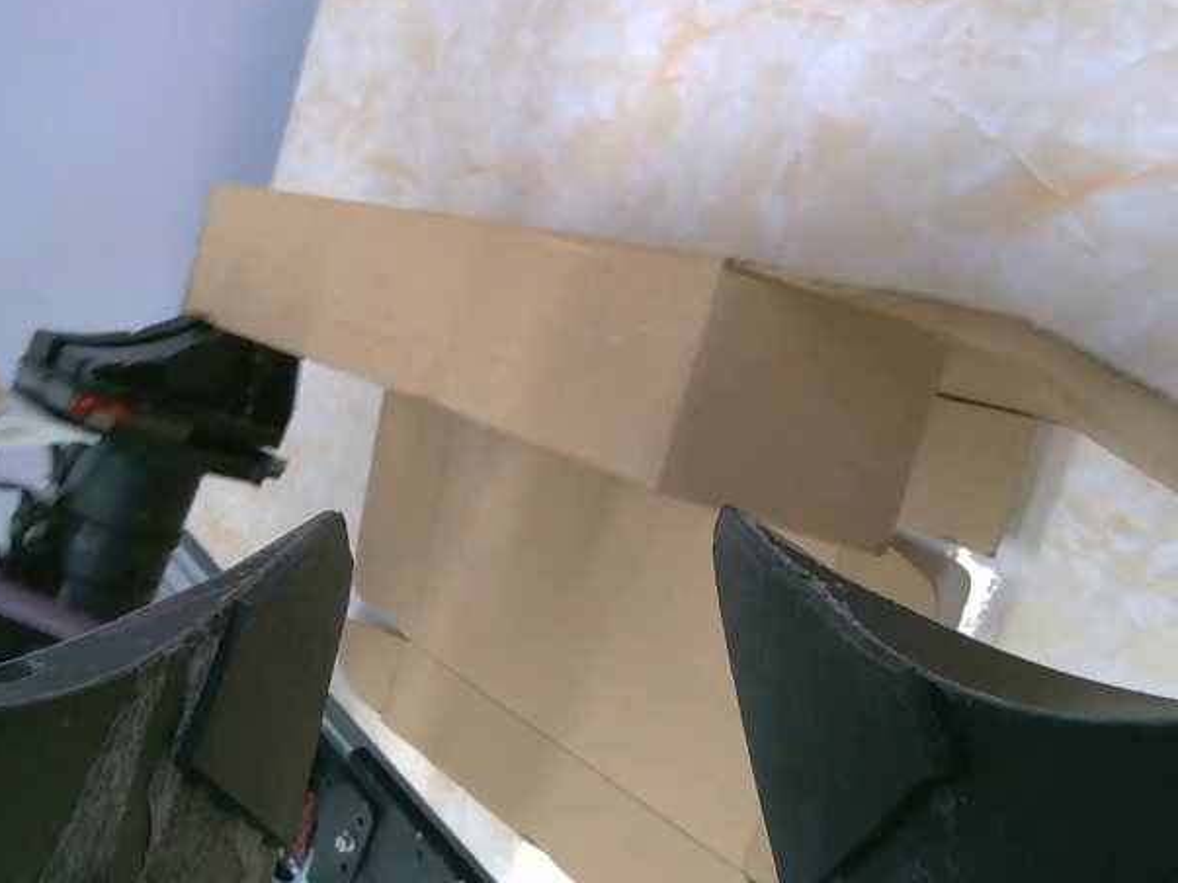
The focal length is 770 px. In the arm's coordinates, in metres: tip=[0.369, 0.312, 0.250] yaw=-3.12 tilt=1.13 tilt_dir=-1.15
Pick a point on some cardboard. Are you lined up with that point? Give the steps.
Cardboard: at (563, 672)
Where the gripper would land if it went straight down: (876, 518)
Gap right in the picture ~ -0.175 m
Gap up in the picture ~ -0.089 m
Picture right, in the arm's axes = (cos(yaw), sin(yaw)) = (cos(-3.12), sin(-3.12)) = (-1.000, -0.022)
Picture up, in the arm's axes = (-sin(yaw), cos(yaw)) = (0.022, -1.000)
Move = gap right * picture right + gap up * picture up = -0.175 * (-1.000, -0.022) + (-0.089) * (0.022, -1.000) = (0.173, 0.093) m
Target = tip + move = (0.369, 0.312) + (0.173, 0.093) = (0.542, 0.405) m
Distance to move = sqrt(0.173**2 + 0.093**2) = 0.196 m
Lined up (within 0.02 m)? 0.196 >= 0.02, so no
